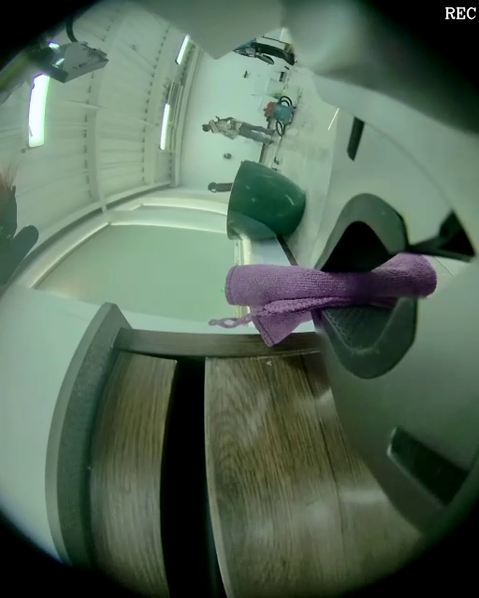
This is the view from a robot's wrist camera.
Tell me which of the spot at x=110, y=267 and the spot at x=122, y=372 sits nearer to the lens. spot at x=122, y=372
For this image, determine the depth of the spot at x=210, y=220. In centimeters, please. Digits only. 198.7
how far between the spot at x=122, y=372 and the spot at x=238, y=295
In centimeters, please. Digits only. 9.9
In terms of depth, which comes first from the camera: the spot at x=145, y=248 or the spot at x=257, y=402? spot at x=257, y=402
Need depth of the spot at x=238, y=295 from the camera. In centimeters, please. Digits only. 9.8
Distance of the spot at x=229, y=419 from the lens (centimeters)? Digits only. 6.8
